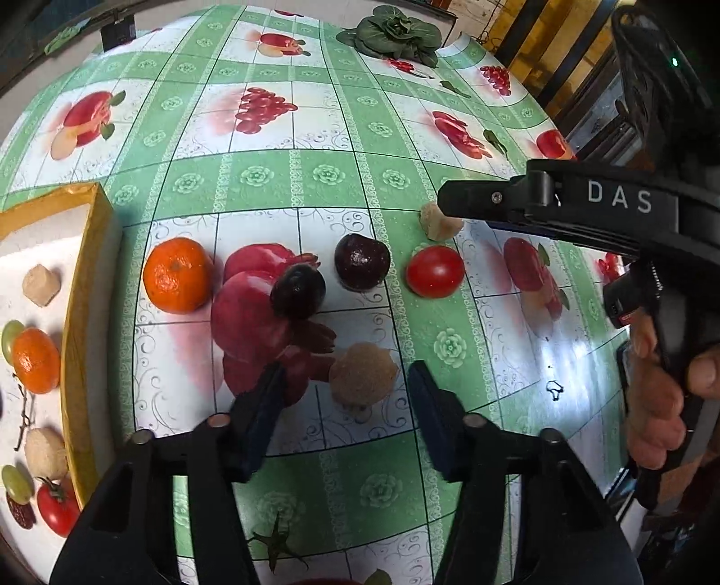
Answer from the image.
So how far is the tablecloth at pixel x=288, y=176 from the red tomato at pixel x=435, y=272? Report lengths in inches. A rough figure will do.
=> Close to 5 inches.
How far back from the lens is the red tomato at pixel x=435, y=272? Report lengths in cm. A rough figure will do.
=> The camera is 14 centimetres from the red tomato at pixel x=435, y=272.
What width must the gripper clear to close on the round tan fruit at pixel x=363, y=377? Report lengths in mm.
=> I'd estimate 32 millimetres.
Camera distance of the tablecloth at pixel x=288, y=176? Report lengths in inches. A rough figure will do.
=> Somewhere near 7 inches.
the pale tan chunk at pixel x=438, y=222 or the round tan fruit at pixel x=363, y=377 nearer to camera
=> Going with the round tan fruit.
